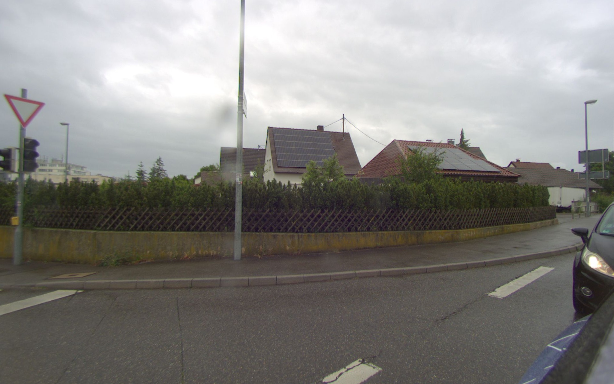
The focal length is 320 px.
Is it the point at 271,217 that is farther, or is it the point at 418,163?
the point at 418,163

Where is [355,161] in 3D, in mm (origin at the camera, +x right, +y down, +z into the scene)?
(5527, -2754, 33292)

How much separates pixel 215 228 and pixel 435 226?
6.32 m

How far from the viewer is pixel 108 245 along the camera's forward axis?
7.76m

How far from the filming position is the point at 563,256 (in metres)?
7.65

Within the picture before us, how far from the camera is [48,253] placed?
27.1 ft

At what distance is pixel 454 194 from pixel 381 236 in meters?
3.07

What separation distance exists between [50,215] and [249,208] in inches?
220

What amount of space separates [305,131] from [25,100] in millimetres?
27573

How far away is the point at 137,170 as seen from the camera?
39017 millimetres

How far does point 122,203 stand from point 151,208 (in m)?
0.68

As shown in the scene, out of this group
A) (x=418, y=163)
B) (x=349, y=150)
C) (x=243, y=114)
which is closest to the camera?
(x=243, y=114)

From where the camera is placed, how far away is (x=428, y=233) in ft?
29.3

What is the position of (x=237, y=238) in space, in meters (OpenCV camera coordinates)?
(-1.49, 1.10, 7.23)

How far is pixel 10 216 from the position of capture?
30.4 ft

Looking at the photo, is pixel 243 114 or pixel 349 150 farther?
pixel 349 150

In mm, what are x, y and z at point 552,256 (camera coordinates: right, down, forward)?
(5986, 1567, 7618)

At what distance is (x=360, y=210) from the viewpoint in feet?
28.4

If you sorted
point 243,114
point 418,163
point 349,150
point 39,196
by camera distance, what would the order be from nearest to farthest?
point 243,114 < point 39,196 < point 418,163 < point 349,150

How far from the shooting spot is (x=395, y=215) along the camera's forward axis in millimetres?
8780

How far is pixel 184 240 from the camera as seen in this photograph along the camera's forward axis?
775 cm

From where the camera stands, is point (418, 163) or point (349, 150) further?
point (349, 150)

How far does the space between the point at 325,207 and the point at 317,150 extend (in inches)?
981
